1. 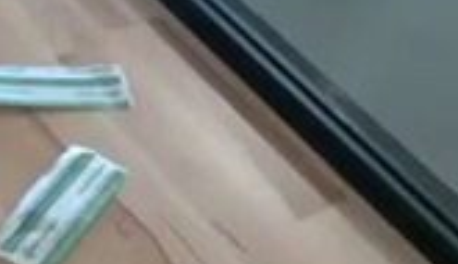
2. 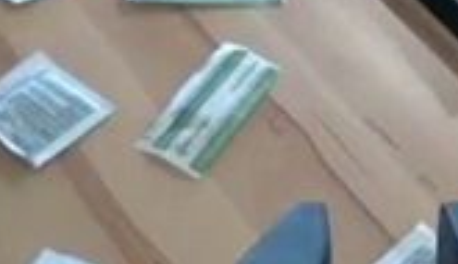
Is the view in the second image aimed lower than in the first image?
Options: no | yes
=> yes
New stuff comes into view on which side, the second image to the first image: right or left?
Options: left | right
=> right
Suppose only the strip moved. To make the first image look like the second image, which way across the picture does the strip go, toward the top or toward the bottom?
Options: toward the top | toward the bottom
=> toward the top
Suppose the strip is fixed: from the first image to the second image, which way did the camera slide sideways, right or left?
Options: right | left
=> left
